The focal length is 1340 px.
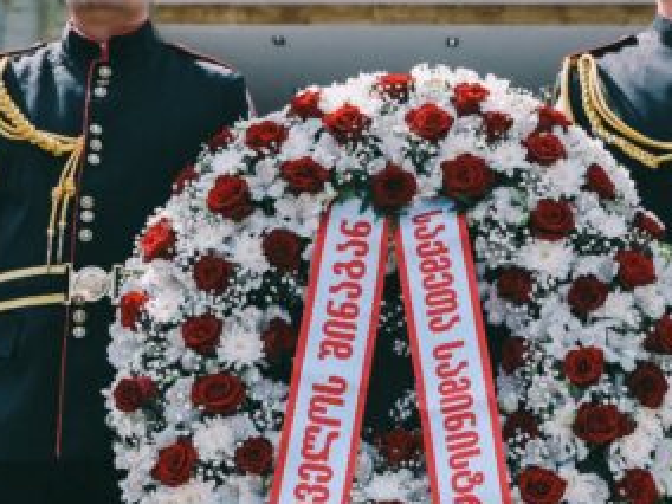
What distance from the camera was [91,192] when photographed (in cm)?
327

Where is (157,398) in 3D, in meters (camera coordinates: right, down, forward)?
(-0.38, 0.32, 2.94)

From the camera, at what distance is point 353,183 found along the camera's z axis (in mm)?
2947

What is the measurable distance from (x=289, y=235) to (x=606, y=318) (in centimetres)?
71

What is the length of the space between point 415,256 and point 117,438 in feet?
2.63

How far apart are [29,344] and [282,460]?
2.43 ft

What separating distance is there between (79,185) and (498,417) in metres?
1.18

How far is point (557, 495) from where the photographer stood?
2746 millimetres

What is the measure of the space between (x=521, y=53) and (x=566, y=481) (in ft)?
64.3

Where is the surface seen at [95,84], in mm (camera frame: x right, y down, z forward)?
(-597, -420, 3386)

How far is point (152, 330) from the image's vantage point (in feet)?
9.79

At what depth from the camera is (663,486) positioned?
9.09 ft

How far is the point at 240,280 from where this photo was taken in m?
2.95

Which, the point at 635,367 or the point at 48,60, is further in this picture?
the point at 48,60

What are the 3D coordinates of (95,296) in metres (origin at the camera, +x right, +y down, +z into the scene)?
(-0.56, 0.11, 3.20)

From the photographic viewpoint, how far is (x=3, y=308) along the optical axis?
3283 mm

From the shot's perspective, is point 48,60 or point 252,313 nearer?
point 252,313

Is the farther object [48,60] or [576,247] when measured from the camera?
[48,60]

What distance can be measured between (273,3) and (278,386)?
59.4 feet

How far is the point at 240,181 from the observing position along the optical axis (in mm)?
2958

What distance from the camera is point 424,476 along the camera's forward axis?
2.85 metres
